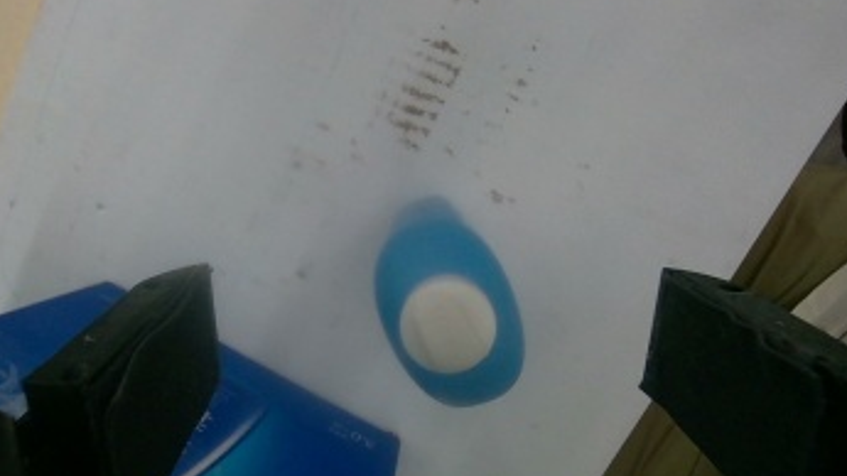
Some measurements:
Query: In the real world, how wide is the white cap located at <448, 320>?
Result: About 32 millimetres
